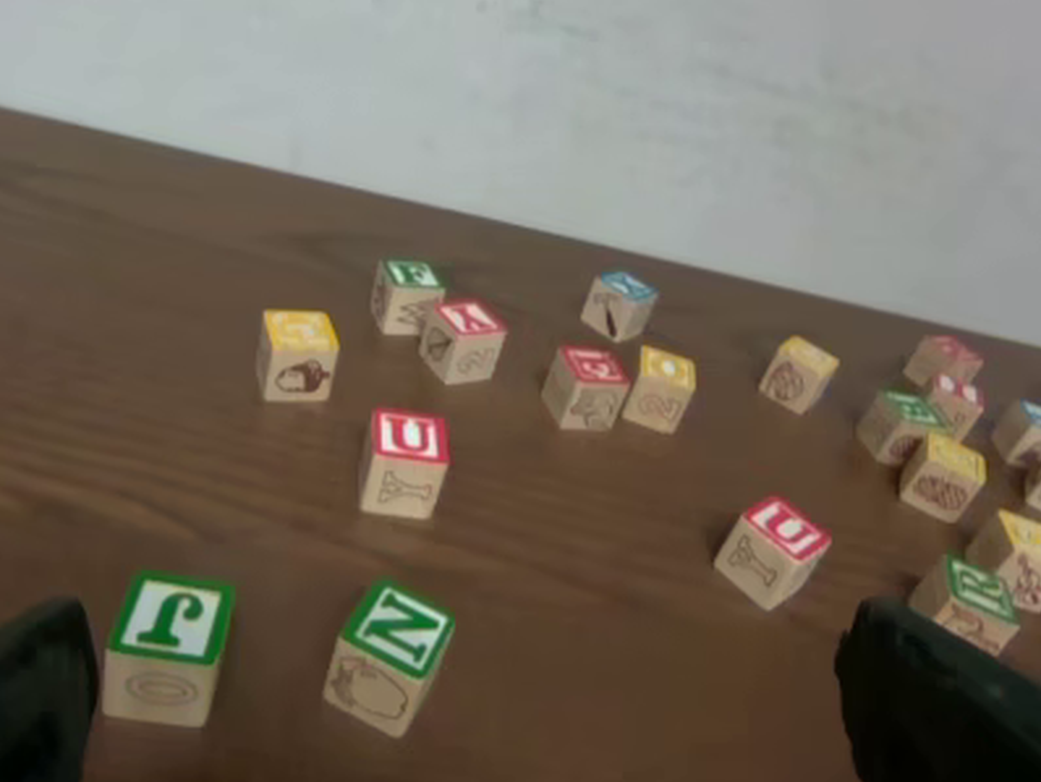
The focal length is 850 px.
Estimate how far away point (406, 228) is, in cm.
57.1
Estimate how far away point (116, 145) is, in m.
0.568
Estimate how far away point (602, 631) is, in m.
0.321
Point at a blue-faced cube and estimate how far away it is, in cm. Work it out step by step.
Location: (621, 302)
Opposite edges: (589, 291), (648, 320)
Size in pixels = sqrt((648 - 589)**2 + (320 - 291)**2) = 66 px
True size ~ 3.9 cm
Distance from the camera = focal length * true size / size in pixels = 850 * 3.9 / 66 = 50.2 cm
